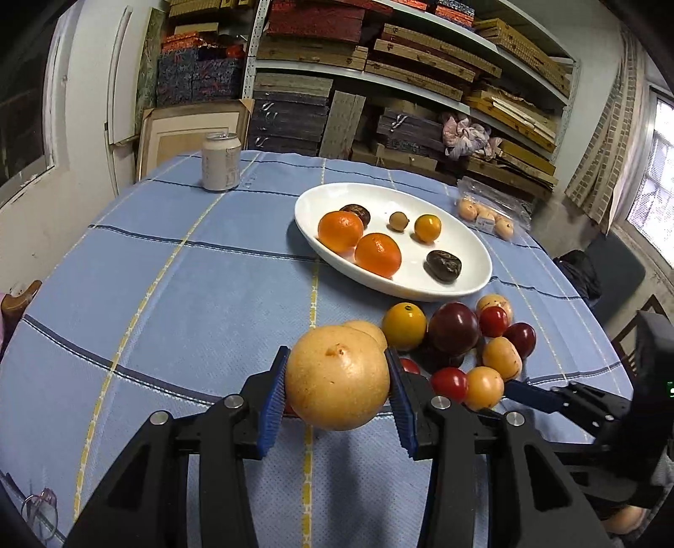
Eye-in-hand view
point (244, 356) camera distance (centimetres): 18
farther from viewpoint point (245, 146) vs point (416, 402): point (245, 146)
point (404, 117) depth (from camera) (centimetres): 111
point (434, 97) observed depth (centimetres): 101
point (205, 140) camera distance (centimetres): 32
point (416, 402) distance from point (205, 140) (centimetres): 42
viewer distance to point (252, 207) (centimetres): 34
